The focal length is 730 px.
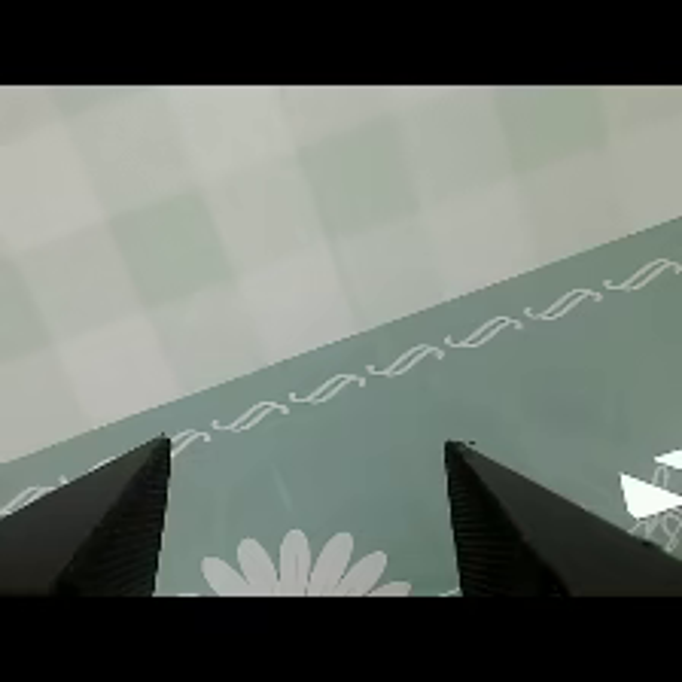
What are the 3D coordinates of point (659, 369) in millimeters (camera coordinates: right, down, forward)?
(150, 8, 322)

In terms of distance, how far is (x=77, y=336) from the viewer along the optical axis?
0.975ft

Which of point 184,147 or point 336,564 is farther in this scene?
point 336,564

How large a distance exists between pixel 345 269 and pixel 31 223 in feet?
0.407

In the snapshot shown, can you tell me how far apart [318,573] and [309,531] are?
0.073ft

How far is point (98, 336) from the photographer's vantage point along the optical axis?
298mm

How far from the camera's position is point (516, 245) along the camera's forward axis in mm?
302

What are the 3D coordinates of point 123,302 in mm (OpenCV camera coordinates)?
(-78, -20, 295)

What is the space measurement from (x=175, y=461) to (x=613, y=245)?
0.207 meters

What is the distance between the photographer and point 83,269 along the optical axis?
0.951ft

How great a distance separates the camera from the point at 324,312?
30.3 cm

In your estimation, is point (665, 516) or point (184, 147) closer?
point (184, 147)

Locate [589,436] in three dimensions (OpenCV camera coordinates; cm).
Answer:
(12.1, 3.8, 32.7)

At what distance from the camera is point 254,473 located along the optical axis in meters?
0.319

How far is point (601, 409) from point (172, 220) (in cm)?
20.2

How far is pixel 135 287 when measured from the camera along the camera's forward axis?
29.4 cm

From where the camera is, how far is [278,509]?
325mm

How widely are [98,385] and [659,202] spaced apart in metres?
0.243

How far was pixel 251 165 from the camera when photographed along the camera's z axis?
28.4 centimetres

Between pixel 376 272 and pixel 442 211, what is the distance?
3.6 centimetres
